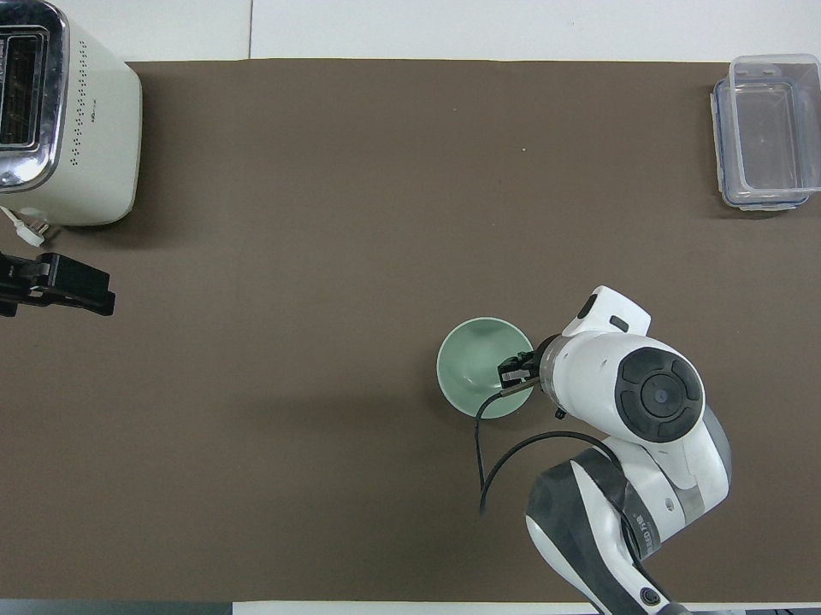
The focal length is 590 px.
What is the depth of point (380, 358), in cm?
85.0
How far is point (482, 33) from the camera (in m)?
0.912
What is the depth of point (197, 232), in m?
0.873
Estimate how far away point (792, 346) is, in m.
0.850
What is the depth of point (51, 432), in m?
0.842
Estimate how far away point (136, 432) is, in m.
0.841
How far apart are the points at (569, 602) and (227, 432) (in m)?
0.537
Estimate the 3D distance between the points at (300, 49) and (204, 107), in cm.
17.0
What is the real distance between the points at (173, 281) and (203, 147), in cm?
20.8
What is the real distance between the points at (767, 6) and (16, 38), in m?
1.048
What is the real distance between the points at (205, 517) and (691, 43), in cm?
100.0
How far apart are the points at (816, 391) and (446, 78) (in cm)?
71.7
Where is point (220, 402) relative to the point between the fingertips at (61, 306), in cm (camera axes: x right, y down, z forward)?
0.3, 13.8, 30.5
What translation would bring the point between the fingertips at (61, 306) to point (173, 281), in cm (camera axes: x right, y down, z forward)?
-7.5, -3.7, 32.4
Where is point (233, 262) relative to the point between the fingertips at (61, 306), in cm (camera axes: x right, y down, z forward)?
1.2, -6.5, 32.9
